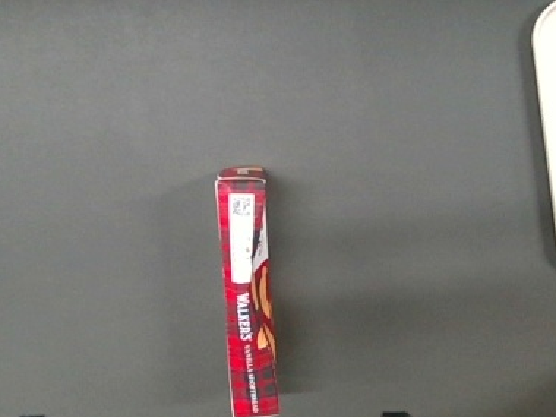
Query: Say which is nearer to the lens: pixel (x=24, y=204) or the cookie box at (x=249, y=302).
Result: The cookie box at (x=249, y=302).
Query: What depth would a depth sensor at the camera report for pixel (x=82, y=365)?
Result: Approximately 58.3 cm.
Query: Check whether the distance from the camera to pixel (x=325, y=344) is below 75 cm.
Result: Yep.
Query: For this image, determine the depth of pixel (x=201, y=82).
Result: Approximately 54.1 cm.
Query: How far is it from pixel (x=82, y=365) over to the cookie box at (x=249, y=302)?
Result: Approximately 23.5 cm.
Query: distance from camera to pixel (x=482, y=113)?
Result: Approximately 55.3 cm.
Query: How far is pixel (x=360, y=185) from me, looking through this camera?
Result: Approximately 56.1 cm.
